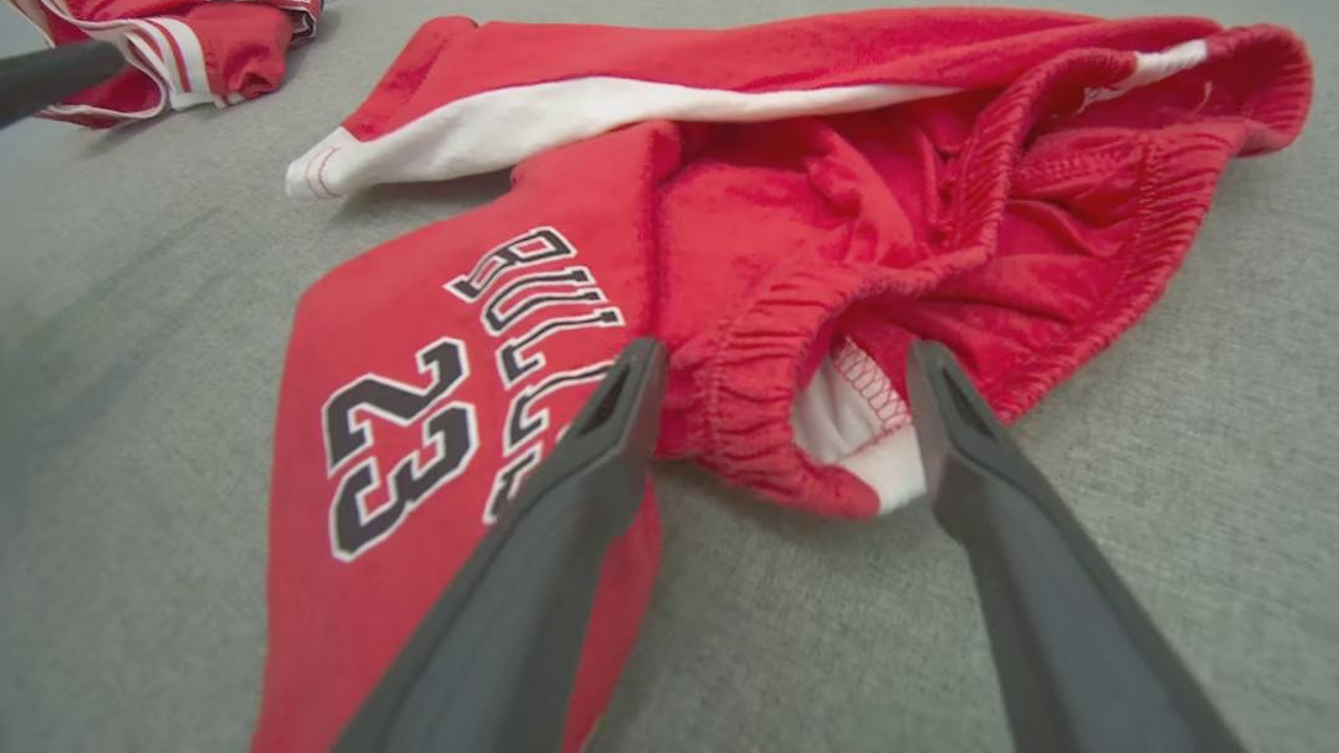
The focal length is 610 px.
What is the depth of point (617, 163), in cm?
15.2
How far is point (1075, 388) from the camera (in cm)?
13.1
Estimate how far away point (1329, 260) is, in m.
0.145
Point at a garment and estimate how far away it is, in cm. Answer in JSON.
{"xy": [820, 187], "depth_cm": 16.1}
